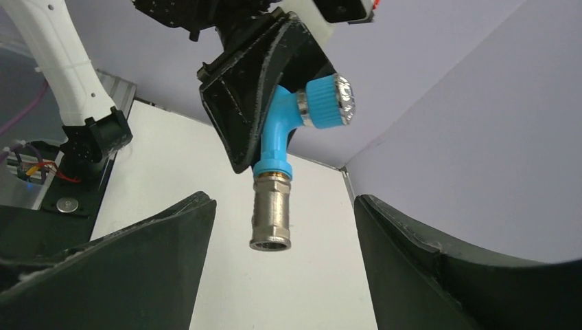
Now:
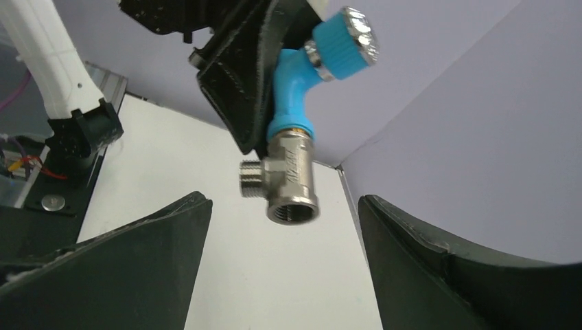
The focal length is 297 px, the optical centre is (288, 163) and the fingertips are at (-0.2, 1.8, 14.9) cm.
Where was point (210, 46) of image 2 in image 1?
[216, 63]
